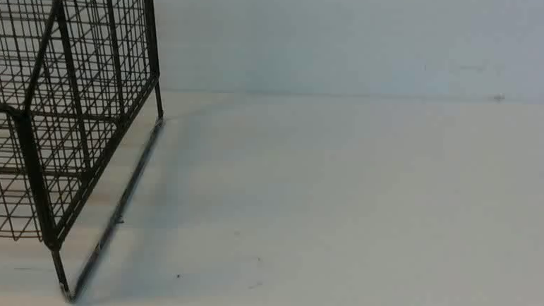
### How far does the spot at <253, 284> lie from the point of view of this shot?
0.371 meters

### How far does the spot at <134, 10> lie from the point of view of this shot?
0.470 meters

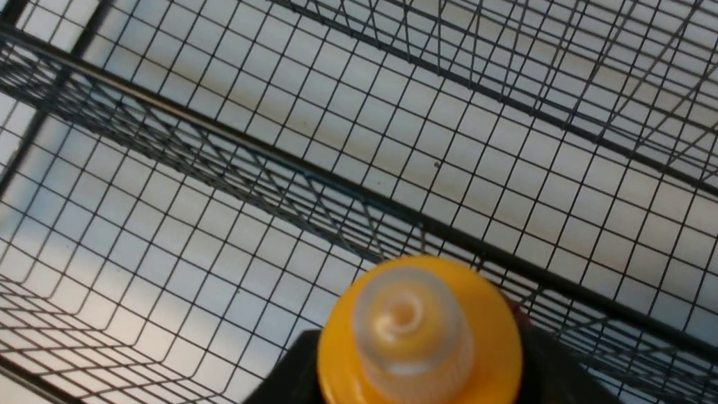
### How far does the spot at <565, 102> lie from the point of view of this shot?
0.309 meters

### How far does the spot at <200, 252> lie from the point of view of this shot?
0.306 meters

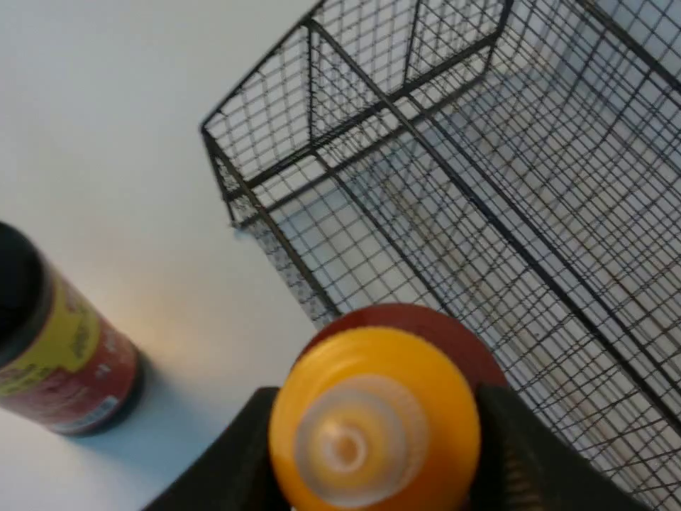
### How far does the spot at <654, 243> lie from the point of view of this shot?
0.427 meters

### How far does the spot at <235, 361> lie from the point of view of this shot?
0.419 meters

